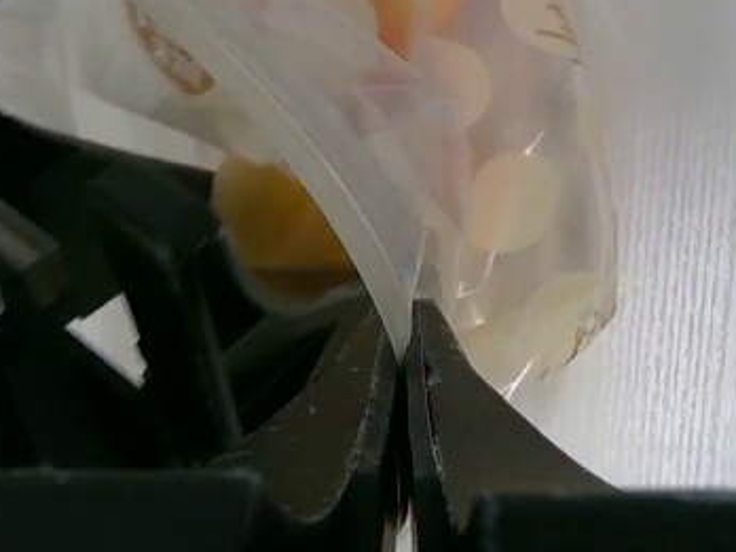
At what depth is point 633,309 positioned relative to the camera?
0.285 meters

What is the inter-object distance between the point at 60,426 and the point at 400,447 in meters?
0.072

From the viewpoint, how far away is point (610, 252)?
0.280 m

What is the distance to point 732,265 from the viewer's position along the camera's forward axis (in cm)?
27.7

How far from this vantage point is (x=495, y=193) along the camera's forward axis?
0.278 meters

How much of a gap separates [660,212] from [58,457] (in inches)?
8.19

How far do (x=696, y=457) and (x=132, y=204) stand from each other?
23.1 cm

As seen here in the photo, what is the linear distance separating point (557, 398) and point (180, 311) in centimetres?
18.9

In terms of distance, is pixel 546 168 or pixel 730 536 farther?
pixel 546 168

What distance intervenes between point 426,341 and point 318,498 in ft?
0.180

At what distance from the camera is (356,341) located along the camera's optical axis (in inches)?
4.89

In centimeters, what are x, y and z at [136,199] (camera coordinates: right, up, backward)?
(-3.6, 1.2, -13.1)

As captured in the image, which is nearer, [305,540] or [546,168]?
[305,540]

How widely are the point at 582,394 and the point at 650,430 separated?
0.027m

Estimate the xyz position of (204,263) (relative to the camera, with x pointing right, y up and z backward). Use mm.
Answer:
(-26, 2, -133)

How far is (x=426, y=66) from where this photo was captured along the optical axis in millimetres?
277

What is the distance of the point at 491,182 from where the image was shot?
0.913ft

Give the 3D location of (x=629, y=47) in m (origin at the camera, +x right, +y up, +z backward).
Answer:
(0.089, 0.078, -0.272)

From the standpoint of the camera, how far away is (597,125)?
275mm

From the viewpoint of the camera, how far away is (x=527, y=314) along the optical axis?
0.283m

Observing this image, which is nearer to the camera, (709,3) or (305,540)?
(305,540)
